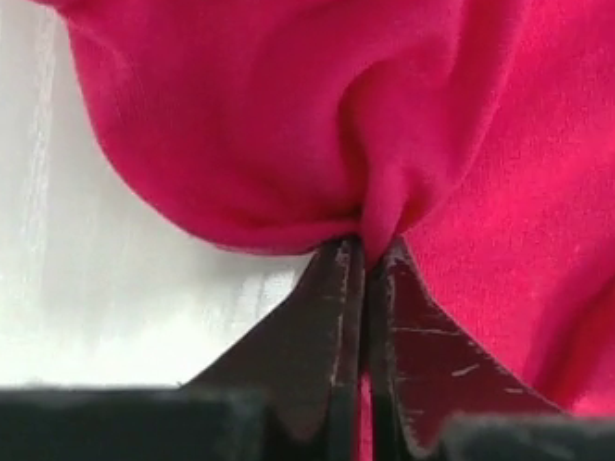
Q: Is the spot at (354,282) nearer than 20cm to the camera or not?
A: yes
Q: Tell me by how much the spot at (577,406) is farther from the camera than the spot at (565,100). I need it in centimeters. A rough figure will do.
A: 2cm
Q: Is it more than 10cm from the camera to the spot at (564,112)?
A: yes
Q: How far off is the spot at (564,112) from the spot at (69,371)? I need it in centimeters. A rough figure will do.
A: 10cm
